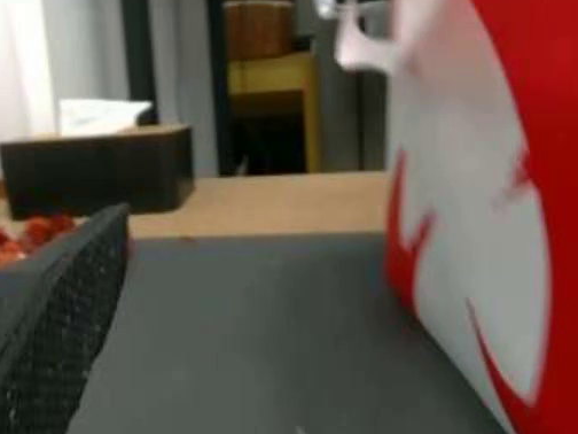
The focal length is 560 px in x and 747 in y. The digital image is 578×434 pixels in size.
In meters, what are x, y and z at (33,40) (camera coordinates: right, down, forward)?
(-0.387, -0.201, 0.859)

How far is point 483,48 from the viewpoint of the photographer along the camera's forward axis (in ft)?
0.804

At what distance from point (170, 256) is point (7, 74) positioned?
472mm

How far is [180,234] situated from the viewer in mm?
643

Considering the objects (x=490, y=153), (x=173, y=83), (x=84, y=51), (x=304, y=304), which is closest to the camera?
(x=490, y=153)

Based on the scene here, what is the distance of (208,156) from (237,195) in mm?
692

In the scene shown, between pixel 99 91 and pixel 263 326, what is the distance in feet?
2.295

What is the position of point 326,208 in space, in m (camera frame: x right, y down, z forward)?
(0.047, -0.007, 0.687)

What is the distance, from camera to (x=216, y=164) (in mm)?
1448

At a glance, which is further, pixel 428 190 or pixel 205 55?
pixel 205 55

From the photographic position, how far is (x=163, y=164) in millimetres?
710

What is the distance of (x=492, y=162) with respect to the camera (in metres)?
0.253

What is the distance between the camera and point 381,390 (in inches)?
13.65

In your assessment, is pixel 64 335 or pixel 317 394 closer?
pixel 64 335

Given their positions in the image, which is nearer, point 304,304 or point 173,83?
point 304,304

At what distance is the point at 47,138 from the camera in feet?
2.343

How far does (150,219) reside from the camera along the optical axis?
27.53 inches

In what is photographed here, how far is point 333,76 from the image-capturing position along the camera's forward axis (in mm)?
2642

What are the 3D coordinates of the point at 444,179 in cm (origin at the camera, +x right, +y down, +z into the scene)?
(8.6, -1.5, 30.2)

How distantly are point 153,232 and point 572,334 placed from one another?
1.708 ft

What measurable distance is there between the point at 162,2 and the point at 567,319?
42.04 inches

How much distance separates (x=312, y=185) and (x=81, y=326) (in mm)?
683

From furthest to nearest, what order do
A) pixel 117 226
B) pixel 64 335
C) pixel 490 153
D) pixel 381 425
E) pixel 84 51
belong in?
pixel 84 51 → pixel 381 425 → pixel 490 153 → pixel 117 226 → pixel 64 335
